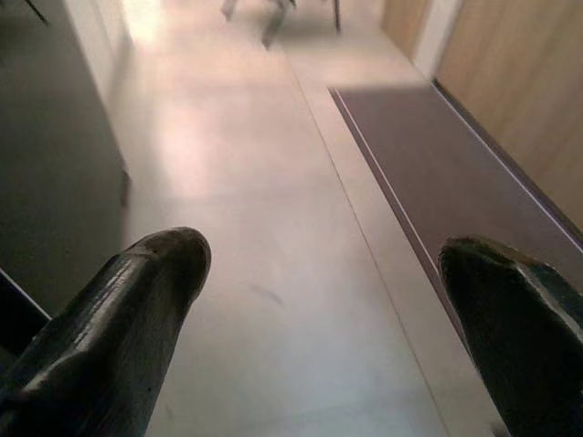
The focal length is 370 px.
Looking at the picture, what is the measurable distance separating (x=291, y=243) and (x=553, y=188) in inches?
31.74

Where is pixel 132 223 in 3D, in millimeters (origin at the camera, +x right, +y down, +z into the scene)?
(-421, 14, 969)

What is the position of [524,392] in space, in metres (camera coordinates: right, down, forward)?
(0.045, 0.034, 0.070)

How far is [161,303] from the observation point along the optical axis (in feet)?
0.243

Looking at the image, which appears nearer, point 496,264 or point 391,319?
point 496,264

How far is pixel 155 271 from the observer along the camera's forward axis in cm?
7.3

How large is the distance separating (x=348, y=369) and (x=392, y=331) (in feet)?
0.444

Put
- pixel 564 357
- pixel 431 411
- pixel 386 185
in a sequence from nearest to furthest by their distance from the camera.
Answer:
pixel 564 357
pixel 431 411
pixel 386 185

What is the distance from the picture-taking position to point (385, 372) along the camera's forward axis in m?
0.787

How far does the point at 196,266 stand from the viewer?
3.82 inches

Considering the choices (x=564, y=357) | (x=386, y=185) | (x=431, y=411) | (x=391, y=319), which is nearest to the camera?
(x=564, y=357)

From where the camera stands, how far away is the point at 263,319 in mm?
828

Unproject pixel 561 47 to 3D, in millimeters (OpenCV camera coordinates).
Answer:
(738, -469, 992)

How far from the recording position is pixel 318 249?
953mm

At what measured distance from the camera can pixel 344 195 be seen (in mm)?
1084

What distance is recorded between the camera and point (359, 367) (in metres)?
0.790

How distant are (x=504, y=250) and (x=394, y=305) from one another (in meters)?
0.835

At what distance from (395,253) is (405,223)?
4.52 inches

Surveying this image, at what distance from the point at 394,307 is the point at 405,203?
344 millimetres

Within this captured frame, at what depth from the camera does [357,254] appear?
948 mm

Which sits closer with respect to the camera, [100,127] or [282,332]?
[282,332]

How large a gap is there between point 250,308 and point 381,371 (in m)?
0.316

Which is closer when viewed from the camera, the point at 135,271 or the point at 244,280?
the point at 135,271
